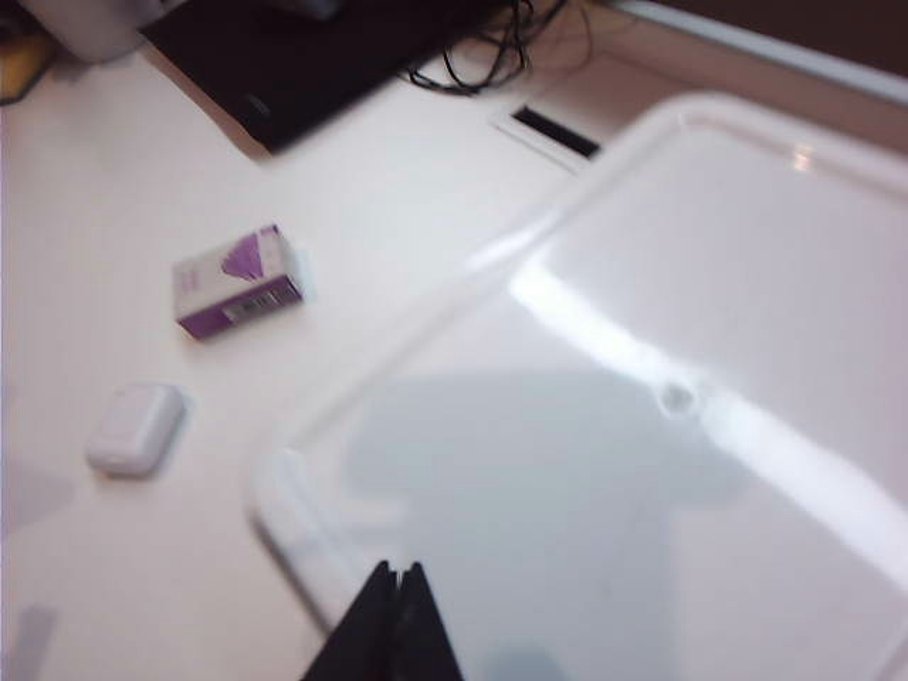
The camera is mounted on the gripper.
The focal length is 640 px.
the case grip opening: 1.6 inches
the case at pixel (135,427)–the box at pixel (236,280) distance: 4.2 inches
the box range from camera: 16.1 inches
